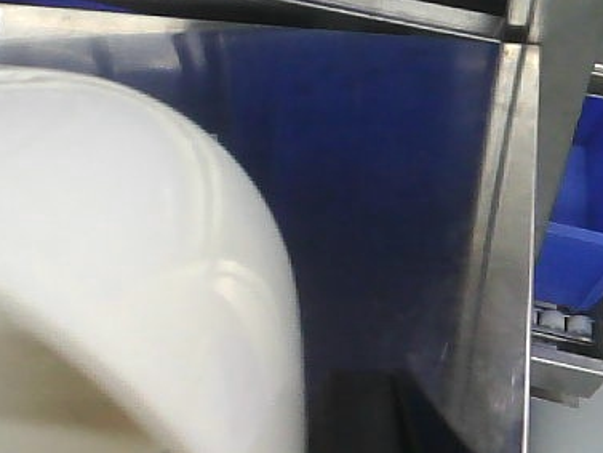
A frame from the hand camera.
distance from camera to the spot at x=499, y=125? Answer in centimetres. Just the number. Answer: 46.5
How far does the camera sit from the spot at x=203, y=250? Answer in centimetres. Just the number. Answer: 10.4
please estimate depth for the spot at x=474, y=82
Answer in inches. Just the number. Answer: 19.3
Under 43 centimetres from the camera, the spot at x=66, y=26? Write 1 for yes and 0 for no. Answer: 0
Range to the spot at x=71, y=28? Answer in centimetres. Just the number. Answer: 55.5
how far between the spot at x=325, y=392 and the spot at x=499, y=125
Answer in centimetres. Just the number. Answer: 38.3
